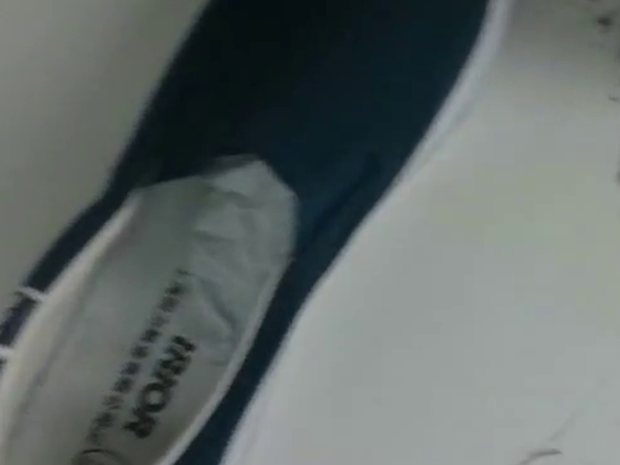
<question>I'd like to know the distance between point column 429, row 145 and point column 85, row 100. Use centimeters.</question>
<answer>11.8 cm</answer>
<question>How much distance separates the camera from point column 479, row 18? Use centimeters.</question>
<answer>37.8 cm</answer>
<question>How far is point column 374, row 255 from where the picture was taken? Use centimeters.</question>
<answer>39.2 cm</answer>
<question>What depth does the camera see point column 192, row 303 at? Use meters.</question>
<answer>0.359 m</answer>
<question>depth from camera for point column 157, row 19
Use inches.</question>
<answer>16.6 in</answer>
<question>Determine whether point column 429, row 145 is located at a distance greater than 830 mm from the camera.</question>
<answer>No</answer>
